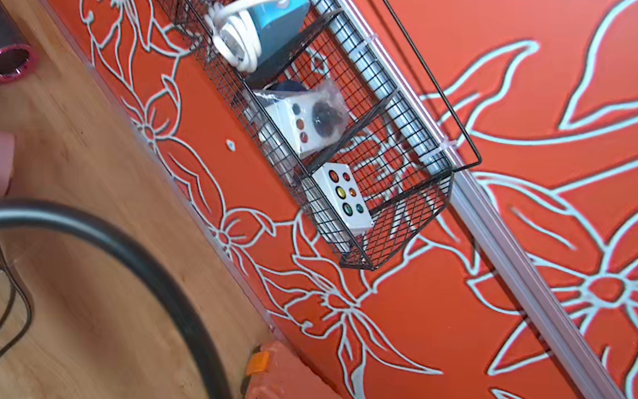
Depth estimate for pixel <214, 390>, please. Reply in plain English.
Depth: 7.8 cm.

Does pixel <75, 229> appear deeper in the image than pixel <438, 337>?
Nope

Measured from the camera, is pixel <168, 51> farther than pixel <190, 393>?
Yep

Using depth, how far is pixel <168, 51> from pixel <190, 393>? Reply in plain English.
The distance is about 49.9 cm.

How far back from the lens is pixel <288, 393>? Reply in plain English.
The depth is 58.9 cm.

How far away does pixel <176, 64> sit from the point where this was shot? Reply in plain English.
Depth: 59.9 cm.

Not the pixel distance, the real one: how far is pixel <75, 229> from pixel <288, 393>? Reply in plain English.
About 59.1 cm, straight-line.

